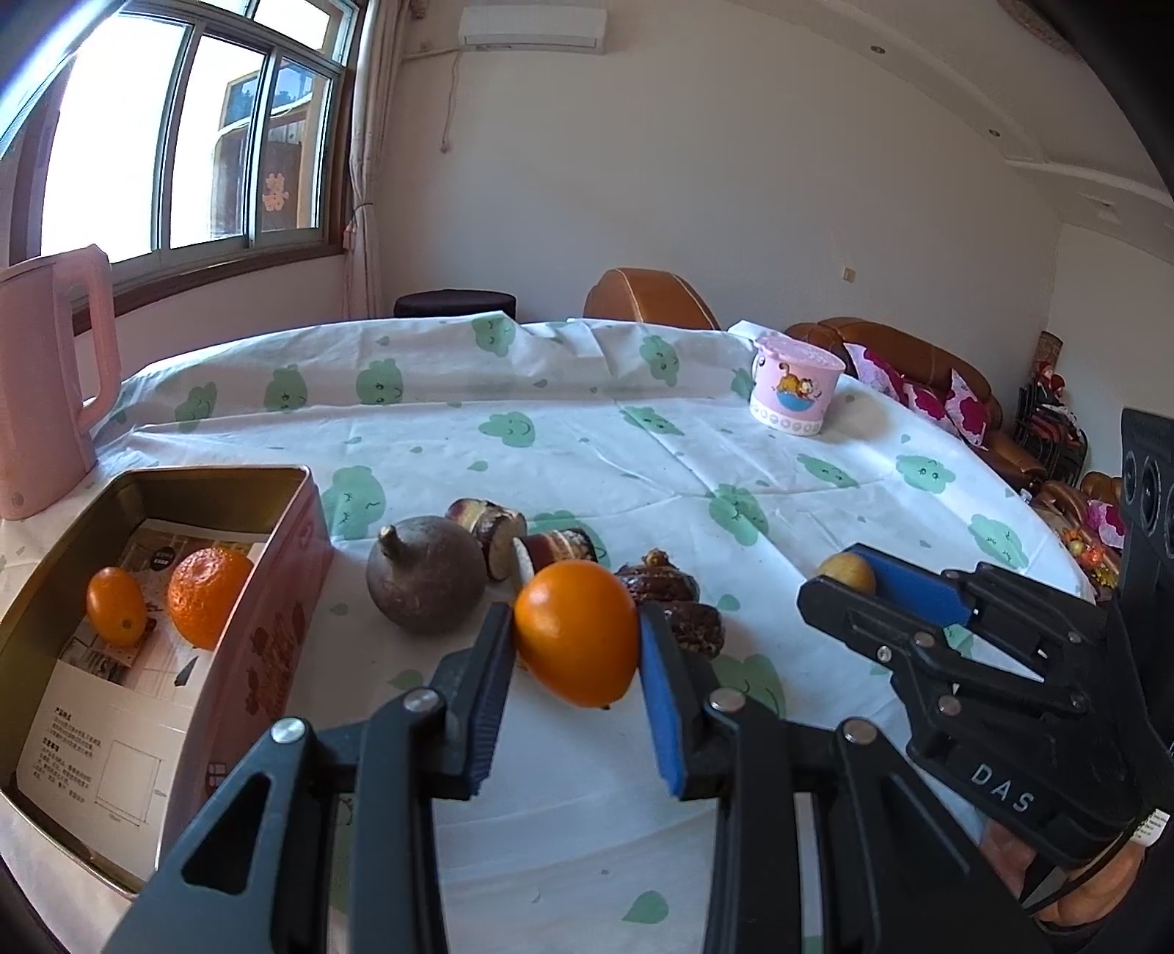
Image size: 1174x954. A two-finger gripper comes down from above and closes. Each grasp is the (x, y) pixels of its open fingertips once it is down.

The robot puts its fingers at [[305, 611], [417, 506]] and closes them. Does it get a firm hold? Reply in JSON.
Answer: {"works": false, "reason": "slips"}

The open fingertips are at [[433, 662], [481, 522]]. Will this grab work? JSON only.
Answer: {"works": false, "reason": "slips"}

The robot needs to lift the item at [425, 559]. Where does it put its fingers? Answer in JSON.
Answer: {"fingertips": [[366, 602], [485, 543]]}

